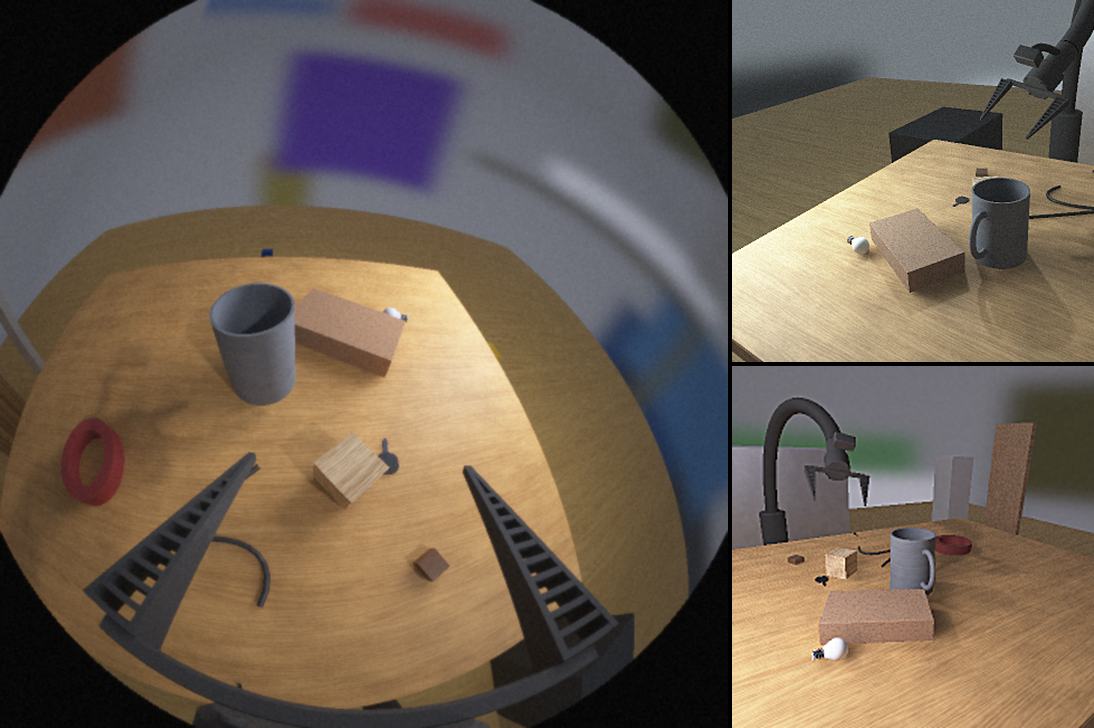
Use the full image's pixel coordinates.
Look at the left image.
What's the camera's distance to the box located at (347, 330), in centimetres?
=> 34.0 centimetres.
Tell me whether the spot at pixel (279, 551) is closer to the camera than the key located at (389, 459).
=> Yes.
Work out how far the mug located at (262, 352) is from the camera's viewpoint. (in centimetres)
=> 21.7 centimetres.
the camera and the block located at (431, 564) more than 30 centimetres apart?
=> No.
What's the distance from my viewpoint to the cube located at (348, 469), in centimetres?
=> 20.6 centimetres.
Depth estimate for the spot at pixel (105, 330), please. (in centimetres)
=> 28.5 centimetres.
